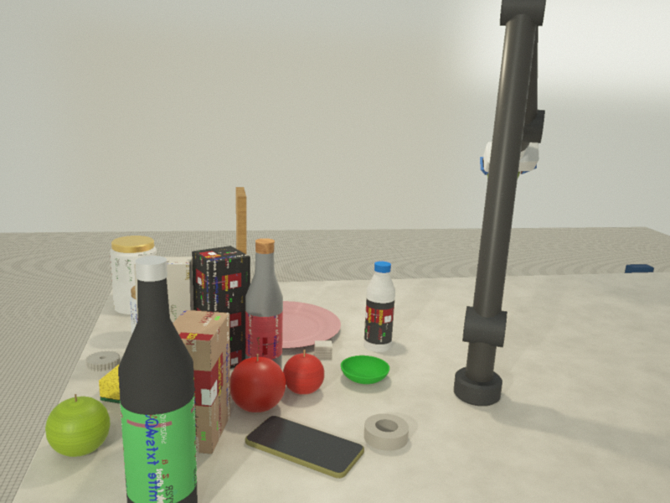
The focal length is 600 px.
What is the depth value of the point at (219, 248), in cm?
101.7 centimetres.
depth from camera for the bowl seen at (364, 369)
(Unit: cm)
102.5 centimetres.
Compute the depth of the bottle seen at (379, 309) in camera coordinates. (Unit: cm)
107.8 centimetres.
